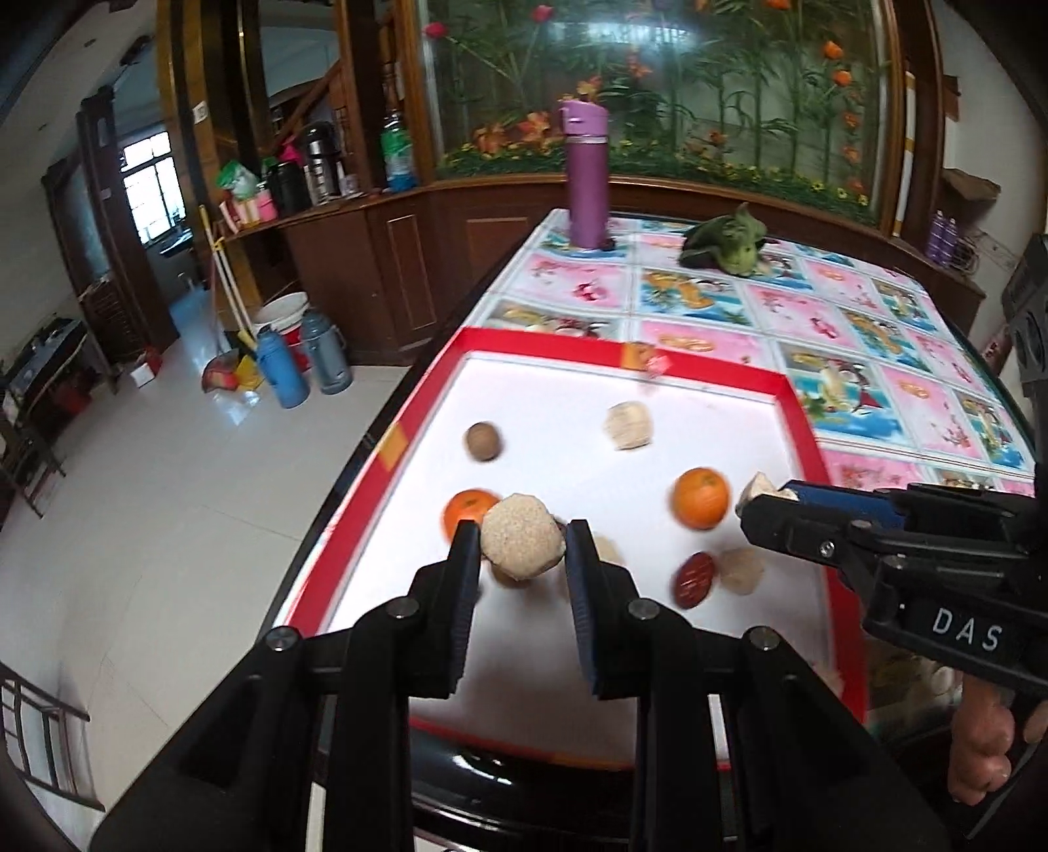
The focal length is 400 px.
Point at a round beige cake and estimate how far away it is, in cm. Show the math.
Pixel: (523, 546)
Endpoints: (495, 505), (546, 571)
Apparent size = sqrt((546 - 495)^2 + (571 - 505)^2) = 83 px
Real size ≈ 2.5 cm
Distance = focal length * real size / apparent size = 400 * 2.5 / 83 = 12.0 cm
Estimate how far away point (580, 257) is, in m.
0.510
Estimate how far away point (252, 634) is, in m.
0.832
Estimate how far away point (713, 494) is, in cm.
18.4
